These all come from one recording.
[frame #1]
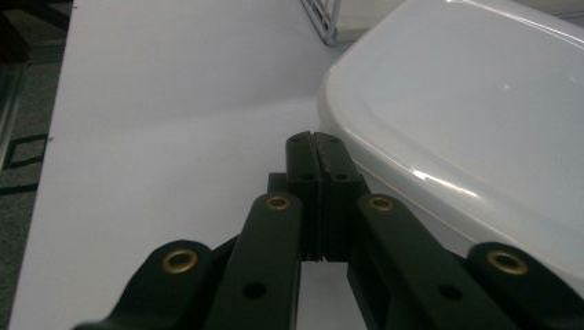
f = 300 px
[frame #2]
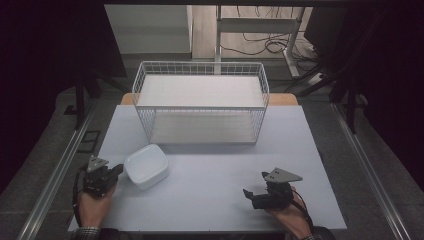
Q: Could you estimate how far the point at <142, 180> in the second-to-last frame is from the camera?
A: The depth of the point at <142, 180> in the second-to-last frame is 14.9 cm.
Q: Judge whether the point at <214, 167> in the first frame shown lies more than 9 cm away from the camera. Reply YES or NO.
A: YES
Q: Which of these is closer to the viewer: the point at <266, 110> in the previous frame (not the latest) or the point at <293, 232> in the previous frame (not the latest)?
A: In the depth comparison of the point at <266, 110> in the previous frame (not the latest) and the point at <293, 232> in the previous frame (not the latest), the closer one is the point at <293, 232> in the previous frame (not the latest).
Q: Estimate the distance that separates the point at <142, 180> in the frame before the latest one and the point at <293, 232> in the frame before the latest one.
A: The direct distance between the point at <142, 180> in the frame before the latest one and the point at <293, 232> in the frame before the latest one works out to 11.1 cm.
